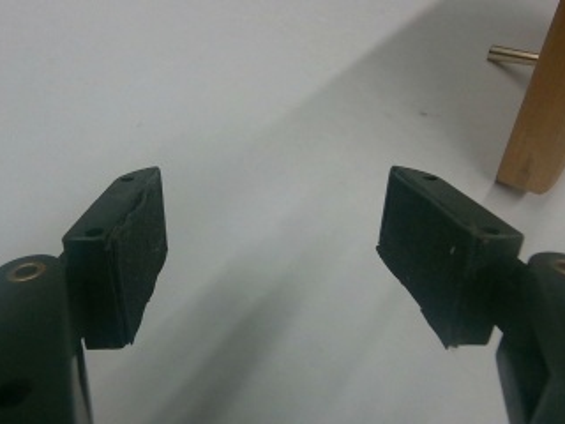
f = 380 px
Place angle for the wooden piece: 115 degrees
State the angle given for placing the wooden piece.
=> The wooden piece should be placed at an angle of 115 degrees.
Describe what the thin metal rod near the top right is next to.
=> The metal rod is next to the wooden piece and appears to stick out from its left side.
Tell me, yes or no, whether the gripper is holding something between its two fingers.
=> No, the gap is empty.
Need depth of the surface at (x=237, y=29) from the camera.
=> roughly 205 millimetres
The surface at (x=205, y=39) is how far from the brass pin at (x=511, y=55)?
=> roughly 183 millimetres
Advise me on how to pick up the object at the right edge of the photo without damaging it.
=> Grip it gently by its flat wooden sides and avoid pulling on or bending the thin metal pin.
